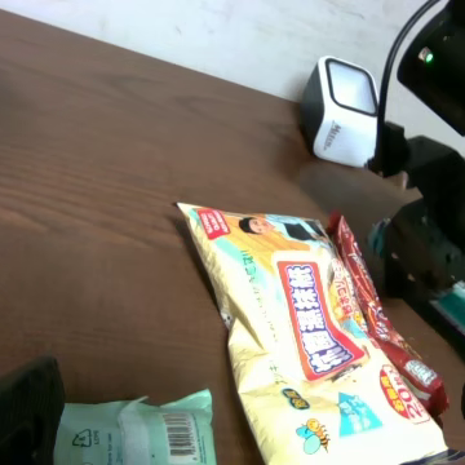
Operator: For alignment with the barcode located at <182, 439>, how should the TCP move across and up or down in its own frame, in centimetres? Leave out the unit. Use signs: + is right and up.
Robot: -3.7, -10.6
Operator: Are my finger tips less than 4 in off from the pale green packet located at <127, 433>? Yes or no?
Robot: No
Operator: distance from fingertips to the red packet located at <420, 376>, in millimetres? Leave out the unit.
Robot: 221
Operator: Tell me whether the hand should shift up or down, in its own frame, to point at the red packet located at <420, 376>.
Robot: down
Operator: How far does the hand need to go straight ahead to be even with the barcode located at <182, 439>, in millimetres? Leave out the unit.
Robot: 66
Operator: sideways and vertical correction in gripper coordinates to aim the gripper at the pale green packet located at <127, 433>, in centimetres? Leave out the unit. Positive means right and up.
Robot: -6.1, -9.5
